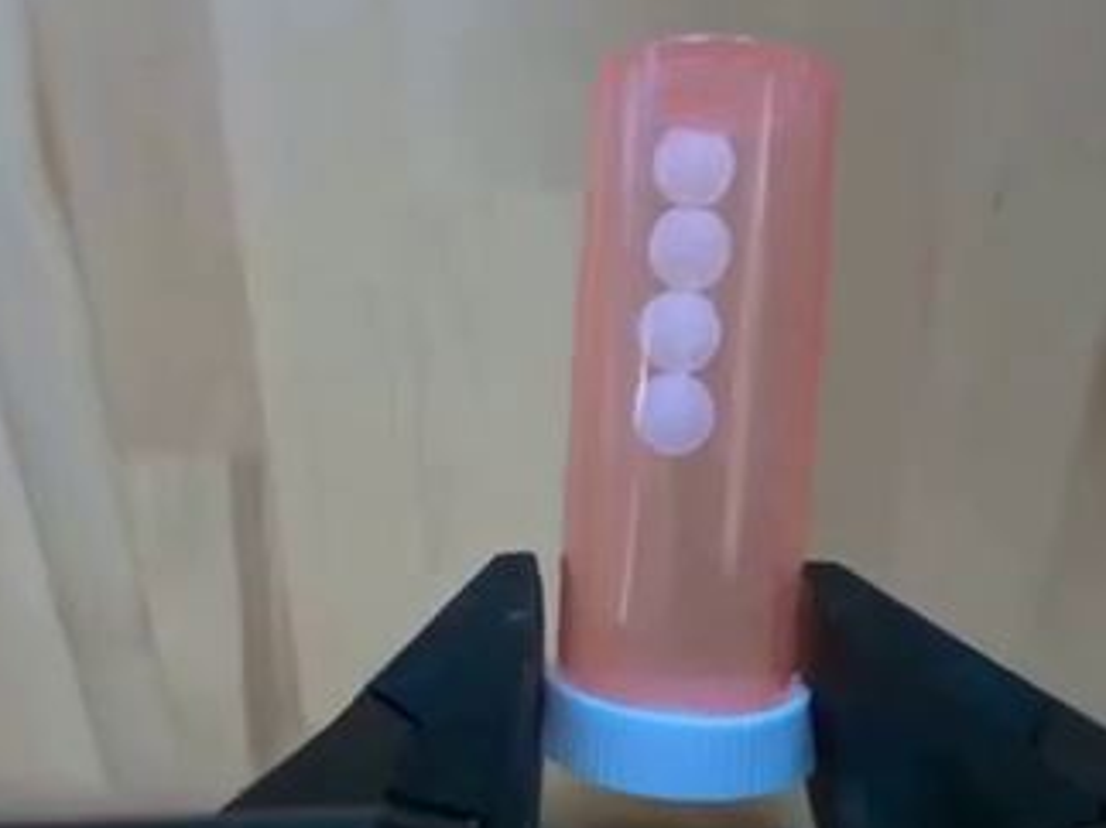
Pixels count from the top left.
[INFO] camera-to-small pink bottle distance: 3.7in
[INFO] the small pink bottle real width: 0.9in
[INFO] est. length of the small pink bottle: 2.5in
